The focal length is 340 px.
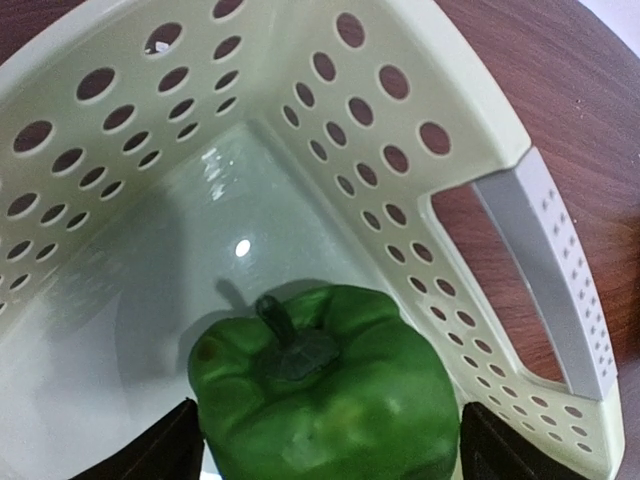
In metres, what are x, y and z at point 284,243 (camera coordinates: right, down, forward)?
(-0.016, -0.002, 0.123)

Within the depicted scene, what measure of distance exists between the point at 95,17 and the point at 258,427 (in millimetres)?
85

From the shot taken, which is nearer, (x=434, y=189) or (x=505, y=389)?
(x=434, y=189)

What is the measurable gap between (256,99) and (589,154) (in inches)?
9.49

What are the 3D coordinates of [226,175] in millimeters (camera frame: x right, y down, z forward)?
(-37, -27, 116)

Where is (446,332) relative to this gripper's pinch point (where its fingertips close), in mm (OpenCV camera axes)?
(45, -21, 31)

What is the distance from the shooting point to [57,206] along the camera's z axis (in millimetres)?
66

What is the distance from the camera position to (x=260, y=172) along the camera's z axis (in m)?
0.120

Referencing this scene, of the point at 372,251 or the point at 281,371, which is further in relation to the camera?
the point at 372,251

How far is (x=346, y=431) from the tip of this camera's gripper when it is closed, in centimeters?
2.9

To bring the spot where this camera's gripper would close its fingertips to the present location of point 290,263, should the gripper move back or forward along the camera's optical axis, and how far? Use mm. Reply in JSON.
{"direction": "forward", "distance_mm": 31}

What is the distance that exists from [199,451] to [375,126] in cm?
10.8

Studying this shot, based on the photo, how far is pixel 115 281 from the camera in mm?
102

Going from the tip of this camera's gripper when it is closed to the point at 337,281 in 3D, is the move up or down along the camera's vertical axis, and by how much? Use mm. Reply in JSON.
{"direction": "up", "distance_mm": 41}

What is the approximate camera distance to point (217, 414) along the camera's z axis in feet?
0.242

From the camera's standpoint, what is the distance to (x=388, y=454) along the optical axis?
0.219ft

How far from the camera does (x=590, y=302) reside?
6.4cm

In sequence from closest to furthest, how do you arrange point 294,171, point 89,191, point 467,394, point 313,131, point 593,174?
point 89,191 < point 313,131 < point 294,171 < point 467,394 < point 593,174

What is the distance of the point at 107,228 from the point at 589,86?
1.122 feet

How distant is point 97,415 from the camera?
97 millimetres

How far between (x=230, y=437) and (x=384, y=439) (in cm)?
3.6

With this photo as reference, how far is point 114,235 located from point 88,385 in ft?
0.190

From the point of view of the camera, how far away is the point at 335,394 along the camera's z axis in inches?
2.81

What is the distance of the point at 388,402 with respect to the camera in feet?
0.230

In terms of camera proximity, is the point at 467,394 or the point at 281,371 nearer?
the point at 281,371

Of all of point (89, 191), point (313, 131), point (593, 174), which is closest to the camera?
point (89, 191)

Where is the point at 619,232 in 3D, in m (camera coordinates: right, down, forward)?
(0.247, -0.015, 0.212)
